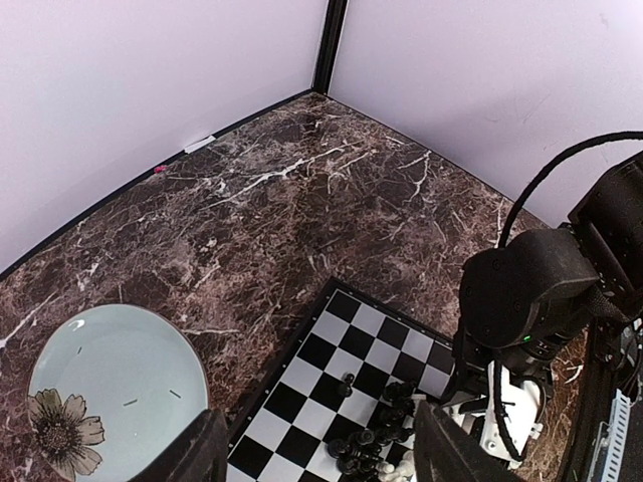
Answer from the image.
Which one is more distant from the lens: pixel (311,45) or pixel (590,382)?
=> The more distant is pixel (311,45).
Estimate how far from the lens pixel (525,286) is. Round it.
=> Close to 15 centimetres.
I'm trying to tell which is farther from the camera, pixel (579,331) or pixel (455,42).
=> Pixel (455,42), by depth.
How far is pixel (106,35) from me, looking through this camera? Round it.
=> Looks like 32 centimetres.
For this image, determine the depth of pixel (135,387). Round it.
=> Approximately 29 centimetres.
